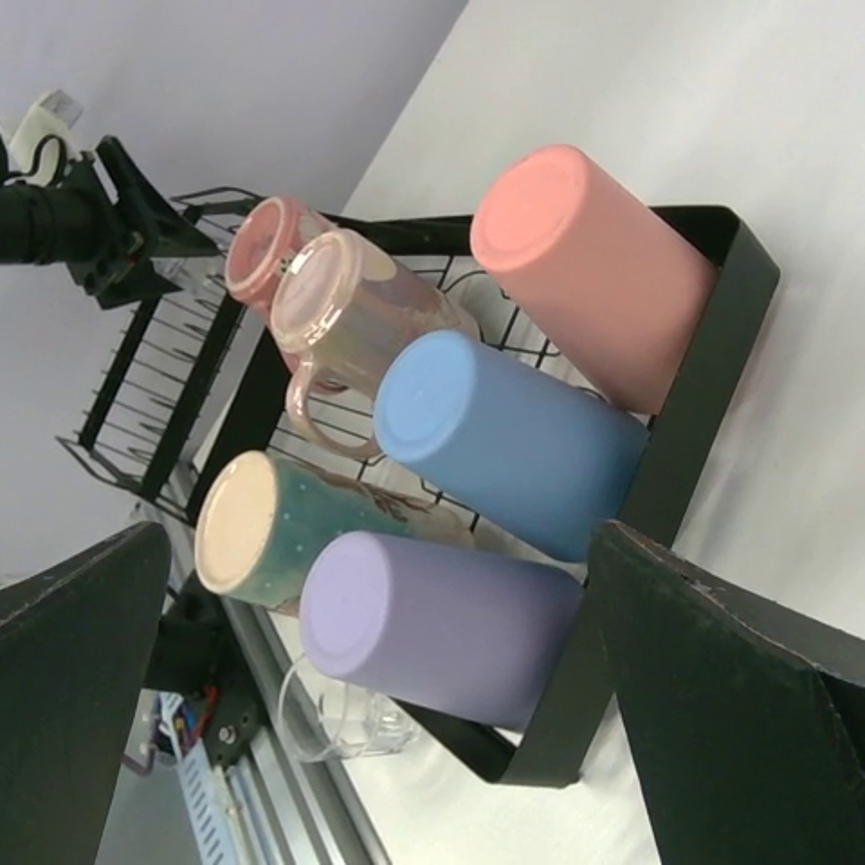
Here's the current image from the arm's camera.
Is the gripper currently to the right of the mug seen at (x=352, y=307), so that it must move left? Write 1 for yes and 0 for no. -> 1
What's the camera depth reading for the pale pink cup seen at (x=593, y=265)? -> 28.6 centimetres
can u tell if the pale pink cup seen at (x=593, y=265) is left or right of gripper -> right
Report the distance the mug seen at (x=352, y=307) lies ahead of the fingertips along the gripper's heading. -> 24.1 centimetres
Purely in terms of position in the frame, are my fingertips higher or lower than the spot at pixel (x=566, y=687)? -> higher
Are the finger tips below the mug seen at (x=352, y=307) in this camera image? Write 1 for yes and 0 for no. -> 1
